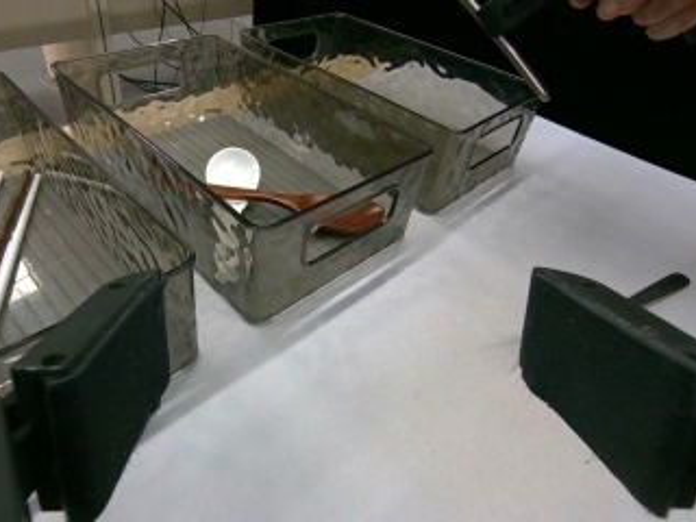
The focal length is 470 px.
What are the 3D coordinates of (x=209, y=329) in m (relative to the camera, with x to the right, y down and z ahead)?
(-0.082, 0.041, 0.275)

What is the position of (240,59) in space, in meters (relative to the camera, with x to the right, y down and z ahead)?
(-0.100, -0.186, 0.428)

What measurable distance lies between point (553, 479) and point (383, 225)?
17.7 cm

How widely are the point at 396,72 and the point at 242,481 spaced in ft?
1.502

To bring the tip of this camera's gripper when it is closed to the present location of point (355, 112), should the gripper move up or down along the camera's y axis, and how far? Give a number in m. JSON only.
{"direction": "up", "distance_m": 0.120}

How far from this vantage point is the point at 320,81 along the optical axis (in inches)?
16.19

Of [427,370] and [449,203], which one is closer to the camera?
[427,370]

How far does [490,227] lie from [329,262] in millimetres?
165

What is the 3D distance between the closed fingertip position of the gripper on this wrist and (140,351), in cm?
5.1

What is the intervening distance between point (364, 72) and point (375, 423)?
0.439 m

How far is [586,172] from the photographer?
494mm

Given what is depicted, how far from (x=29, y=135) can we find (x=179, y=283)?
0.232 m

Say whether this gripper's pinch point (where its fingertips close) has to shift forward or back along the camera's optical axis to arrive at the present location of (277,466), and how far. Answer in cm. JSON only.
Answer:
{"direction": "forward", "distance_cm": 11.0}

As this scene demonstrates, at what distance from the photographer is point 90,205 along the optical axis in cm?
29.7

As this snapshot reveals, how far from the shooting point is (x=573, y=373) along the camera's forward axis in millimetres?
85

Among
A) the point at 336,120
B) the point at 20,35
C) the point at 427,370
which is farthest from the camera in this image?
the point at 20,35

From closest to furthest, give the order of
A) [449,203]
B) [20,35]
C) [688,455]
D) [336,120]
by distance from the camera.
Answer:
[688,455] < [336,120] < [449,203] < [20,35]

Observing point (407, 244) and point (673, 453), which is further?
point (407, 244)

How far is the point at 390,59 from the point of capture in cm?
53.2

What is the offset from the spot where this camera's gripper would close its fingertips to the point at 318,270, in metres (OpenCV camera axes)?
(-0.019, -0.001, 0.181)

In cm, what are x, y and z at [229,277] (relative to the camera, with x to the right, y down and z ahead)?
(-7.0, 1.0, 27.4)

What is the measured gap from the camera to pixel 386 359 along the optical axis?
0.925ft

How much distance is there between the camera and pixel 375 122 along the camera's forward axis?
34.8cm

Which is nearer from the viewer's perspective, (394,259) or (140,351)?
(140,351)

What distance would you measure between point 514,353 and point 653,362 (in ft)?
0.803

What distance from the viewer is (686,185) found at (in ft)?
1.659

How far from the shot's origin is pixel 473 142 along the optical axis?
0.370 meters
